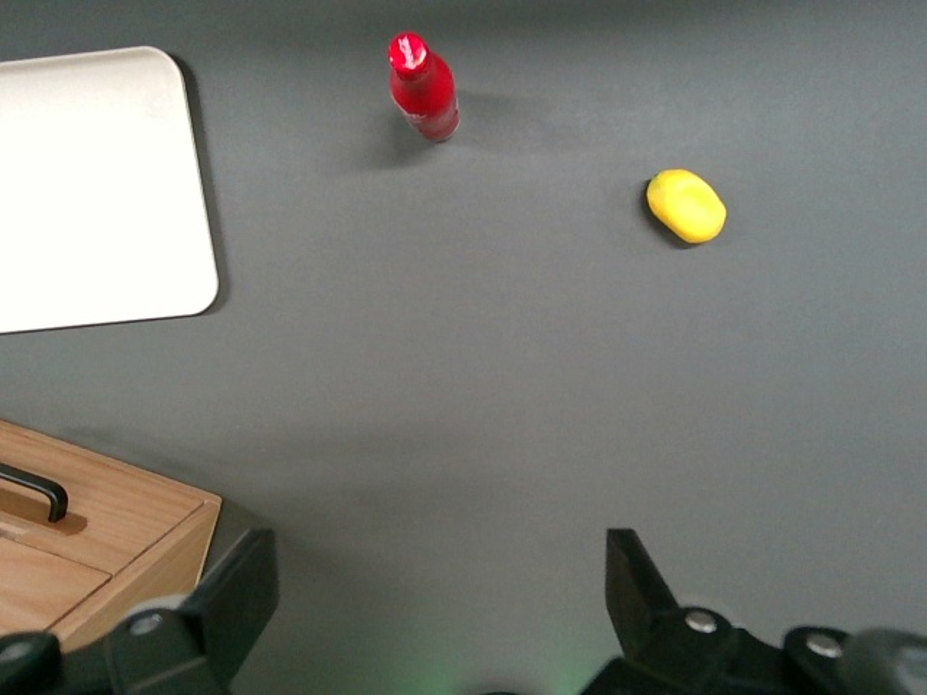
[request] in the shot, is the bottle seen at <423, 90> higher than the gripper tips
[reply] Yes.
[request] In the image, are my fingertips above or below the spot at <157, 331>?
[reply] Below.
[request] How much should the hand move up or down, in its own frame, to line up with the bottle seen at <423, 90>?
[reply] 0.211m up.
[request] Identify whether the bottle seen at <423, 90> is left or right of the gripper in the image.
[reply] Left.
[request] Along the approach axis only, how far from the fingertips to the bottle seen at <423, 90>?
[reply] Around 0.290m.
